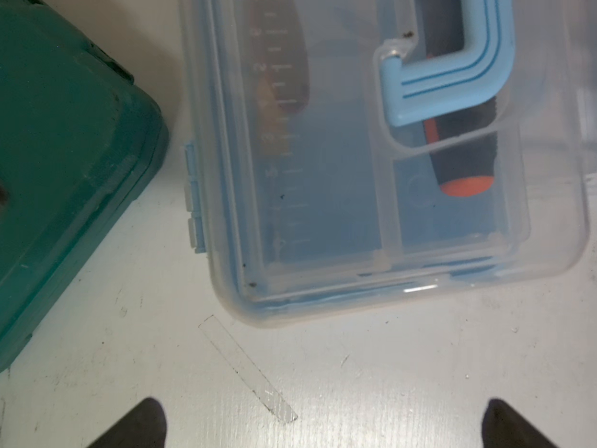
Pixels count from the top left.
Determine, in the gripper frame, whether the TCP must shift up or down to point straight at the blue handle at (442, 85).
Up.

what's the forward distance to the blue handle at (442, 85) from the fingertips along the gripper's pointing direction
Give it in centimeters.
Roughly 6 centimeters.

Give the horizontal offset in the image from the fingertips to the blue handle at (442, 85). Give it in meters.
0.04 meters right.

